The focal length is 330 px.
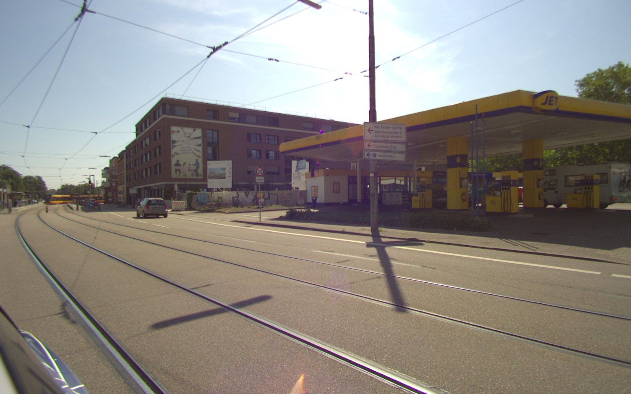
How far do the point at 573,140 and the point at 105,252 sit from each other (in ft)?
95.2

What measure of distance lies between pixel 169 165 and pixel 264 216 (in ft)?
110

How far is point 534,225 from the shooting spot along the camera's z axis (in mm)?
13756

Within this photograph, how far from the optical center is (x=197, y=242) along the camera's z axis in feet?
36.3

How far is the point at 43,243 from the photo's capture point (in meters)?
11.4

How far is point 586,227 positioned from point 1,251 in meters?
20.3

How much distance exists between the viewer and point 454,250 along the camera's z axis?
361 inches

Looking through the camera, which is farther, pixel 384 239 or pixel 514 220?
pixel 514 220

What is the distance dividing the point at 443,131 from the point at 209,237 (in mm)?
13729

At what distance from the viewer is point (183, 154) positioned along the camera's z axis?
5464cm

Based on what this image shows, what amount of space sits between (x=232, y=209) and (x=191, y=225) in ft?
46.1

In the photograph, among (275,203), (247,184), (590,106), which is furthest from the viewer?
(247,184)

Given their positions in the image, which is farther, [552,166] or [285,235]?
[552,166]

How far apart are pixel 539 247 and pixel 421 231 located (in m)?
4.44

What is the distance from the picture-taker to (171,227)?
17.9m

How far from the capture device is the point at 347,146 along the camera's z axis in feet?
77.7

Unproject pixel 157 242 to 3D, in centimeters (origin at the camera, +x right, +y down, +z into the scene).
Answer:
(-518, 155, 1112)

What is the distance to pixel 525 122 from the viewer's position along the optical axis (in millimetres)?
16307

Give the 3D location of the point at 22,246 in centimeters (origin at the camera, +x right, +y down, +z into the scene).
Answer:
(-957, 163, 1089)

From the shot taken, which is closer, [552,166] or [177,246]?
[177,246]

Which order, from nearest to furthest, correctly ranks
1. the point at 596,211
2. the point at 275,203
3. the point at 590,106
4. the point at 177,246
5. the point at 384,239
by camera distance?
the point at 177,246, the point at 384,239, the point at 590,106, the point at 596,211, the point at 275,203

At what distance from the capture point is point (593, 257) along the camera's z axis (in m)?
7.62

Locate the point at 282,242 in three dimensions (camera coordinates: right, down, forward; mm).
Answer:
(-935, 1495, 10810)
